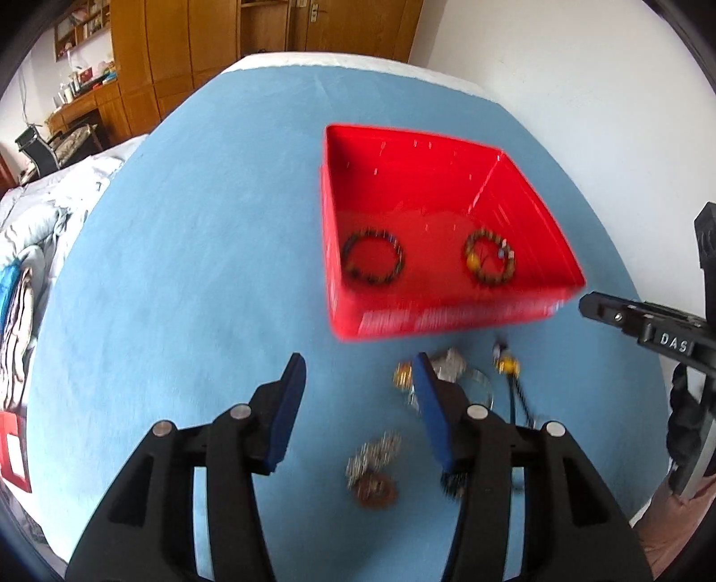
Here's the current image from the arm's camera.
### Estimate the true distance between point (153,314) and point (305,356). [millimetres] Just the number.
147

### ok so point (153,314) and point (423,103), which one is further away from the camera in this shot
point (423,103)

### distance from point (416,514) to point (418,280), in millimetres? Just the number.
204

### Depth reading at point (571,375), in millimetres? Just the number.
224

